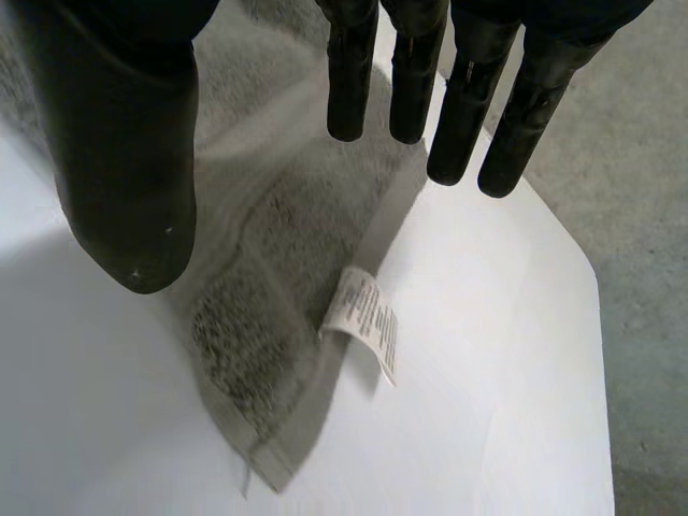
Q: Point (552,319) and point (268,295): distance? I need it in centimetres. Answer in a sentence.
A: My estimate is 29.9 centimeters.
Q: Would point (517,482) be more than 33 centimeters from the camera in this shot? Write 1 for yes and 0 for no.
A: 0
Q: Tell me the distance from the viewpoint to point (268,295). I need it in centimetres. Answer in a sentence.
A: The depth is 17.2 centimeters.
